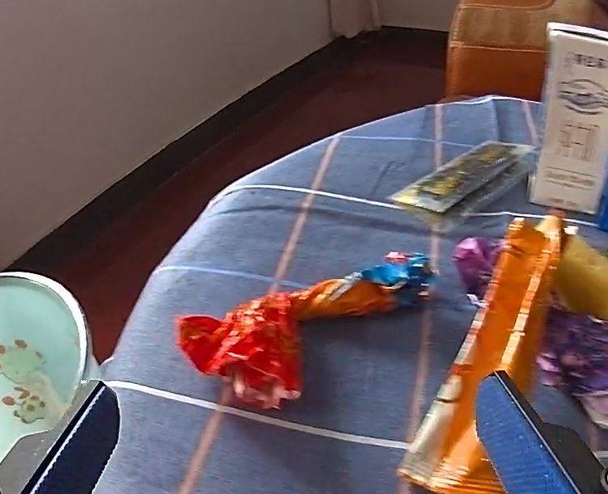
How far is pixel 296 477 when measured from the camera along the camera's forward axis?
0.201 metres

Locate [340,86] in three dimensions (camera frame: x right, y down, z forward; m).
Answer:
(0.173, -0.743, 2.236)

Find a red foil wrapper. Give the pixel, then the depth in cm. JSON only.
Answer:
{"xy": [251, 344], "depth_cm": 22.4}

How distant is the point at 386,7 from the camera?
2454 millimetres

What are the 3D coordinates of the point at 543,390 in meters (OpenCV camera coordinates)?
(0.121, 0.072, 0.224)

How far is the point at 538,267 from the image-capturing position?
0.765 feet

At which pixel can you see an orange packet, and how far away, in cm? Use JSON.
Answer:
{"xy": [501, 332], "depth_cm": 21.7}

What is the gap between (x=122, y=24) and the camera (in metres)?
1.323

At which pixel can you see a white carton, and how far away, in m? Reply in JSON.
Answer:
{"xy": [578, 122], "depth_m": 0.297}

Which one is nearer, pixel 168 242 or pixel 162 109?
pixel 168 242

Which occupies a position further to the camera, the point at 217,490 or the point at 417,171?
the point at 417,171

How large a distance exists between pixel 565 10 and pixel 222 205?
1010 millimetres

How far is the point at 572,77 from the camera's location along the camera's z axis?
28.0 cm

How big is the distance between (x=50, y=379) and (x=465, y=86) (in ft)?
3.326

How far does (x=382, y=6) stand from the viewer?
96.87 inches

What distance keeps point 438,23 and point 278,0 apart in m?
0.947

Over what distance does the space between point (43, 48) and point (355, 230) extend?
1179mm

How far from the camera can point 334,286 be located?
270 mm

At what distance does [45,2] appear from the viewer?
106.9 cm

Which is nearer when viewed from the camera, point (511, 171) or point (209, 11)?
point (511, 171)

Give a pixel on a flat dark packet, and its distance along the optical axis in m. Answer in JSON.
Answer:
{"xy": [461, 187], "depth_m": 0.342}
